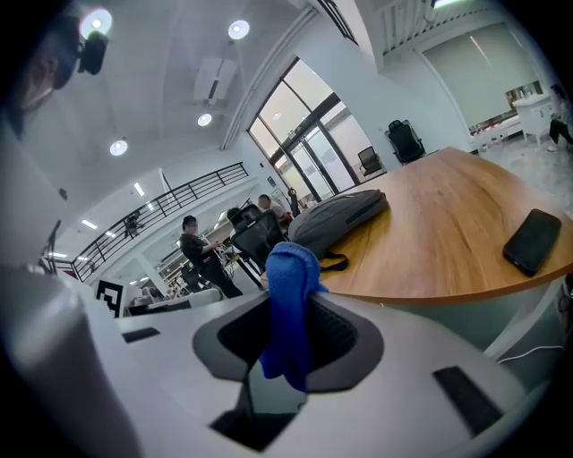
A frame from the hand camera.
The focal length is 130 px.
Give me the range from the camera to the spot at pixel column 344, row 141. Answer: approx. 3.39 m
Where in the image can you see the bunched blue cloth? Answer: column 288, row 300
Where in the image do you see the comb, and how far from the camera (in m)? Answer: comb not found
What's the range from the camera to the spot at pixel column 329, row 178? Answer: approx. 4.31 m
